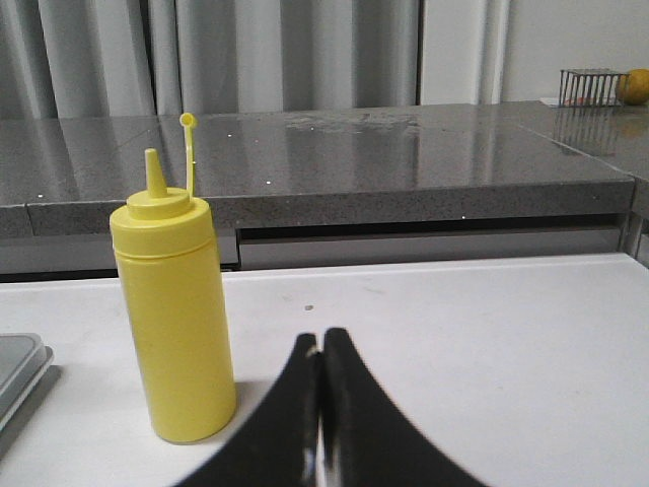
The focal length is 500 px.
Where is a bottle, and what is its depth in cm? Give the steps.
Location: (174, 316)
Edges: (148, 149), (199, 441)
Span in pixels = sqrt((199 - 148)**2 + (441 - 149)**2) = 296 px
Actual span ~ 20.3 cm
Depth = focal length * actual span / span in pixels = 500 * 20.3 / 296 = 34.3 cm
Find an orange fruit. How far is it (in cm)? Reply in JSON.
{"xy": [637, 87], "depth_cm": 100.0}
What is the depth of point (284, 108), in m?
1.144
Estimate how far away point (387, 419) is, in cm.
7.7
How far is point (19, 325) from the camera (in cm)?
50.8
